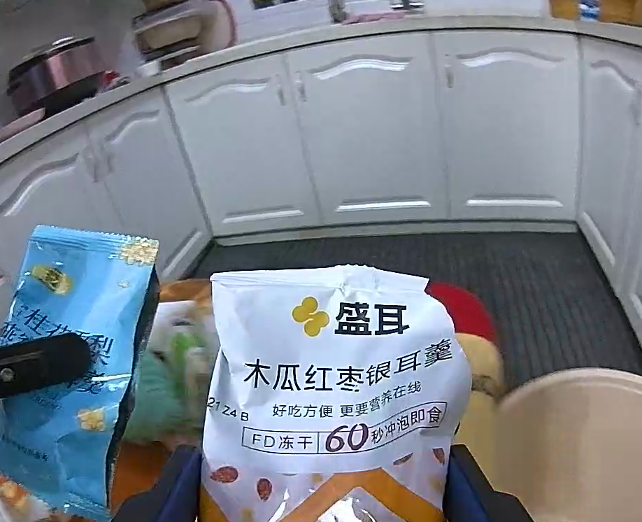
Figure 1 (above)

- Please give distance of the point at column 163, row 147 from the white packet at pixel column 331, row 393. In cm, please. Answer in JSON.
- {"value_cm": 149}
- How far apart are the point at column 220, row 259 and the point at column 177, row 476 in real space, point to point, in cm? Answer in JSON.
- {"value_cm": 159}
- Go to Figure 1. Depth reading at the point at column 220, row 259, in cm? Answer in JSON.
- {"value_cm": 164}
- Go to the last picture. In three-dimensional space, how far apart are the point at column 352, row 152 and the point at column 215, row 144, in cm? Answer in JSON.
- {"value_cm": 49}
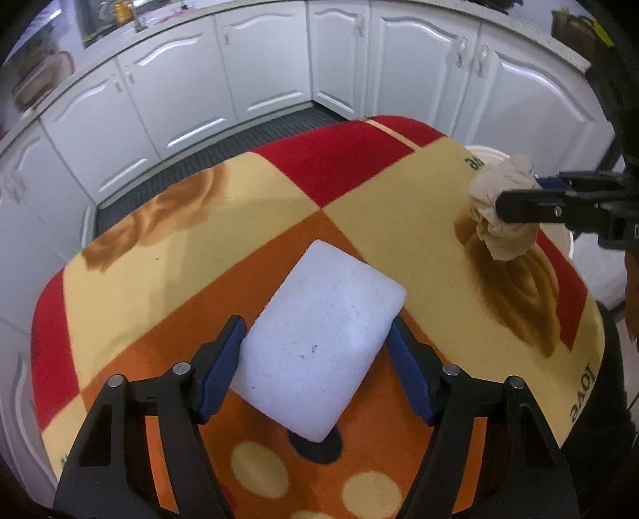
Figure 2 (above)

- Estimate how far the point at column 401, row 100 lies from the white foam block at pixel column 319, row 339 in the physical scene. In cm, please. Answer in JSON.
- {"value_cm": 97}
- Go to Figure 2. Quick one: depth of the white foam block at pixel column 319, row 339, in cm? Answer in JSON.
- {"value_cm": 10}
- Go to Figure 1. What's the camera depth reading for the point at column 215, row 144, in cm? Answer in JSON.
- {"value_cm": 150}
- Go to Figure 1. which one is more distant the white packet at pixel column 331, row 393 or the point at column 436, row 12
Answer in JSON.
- {"value": "point at column 436, row 12"}
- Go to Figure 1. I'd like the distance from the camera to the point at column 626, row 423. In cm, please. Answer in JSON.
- {"value_cm": 32}
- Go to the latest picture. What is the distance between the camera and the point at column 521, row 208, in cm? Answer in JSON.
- {"value_cm": 10}
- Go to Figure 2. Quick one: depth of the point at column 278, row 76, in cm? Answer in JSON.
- {"value_cm": 102}
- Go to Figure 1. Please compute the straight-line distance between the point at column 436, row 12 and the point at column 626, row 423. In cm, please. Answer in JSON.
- {"value_cm": 170}
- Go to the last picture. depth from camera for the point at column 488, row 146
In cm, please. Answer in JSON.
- {"value_cm": 56}
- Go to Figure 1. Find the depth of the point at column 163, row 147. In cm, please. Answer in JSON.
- {"value_cm": 142}
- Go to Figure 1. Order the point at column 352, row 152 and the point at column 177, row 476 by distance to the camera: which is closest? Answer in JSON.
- {"value": "point at column 177, row 476"}
